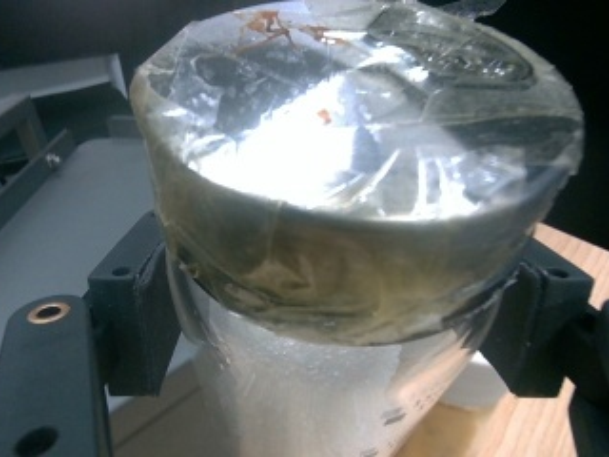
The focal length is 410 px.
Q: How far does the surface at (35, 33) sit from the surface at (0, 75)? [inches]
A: 11 inches.
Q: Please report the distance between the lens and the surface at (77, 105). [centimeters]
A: 147 centimeters.
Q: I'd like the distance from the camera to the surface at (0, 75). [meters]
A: 1.37 meters.
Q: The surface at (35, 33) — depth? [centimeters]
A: 123 centimeters.
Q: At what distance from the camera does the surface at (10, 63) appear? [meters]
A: 1.32 meters.
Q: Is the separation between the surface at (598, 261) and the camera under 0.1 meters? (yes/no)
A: No.
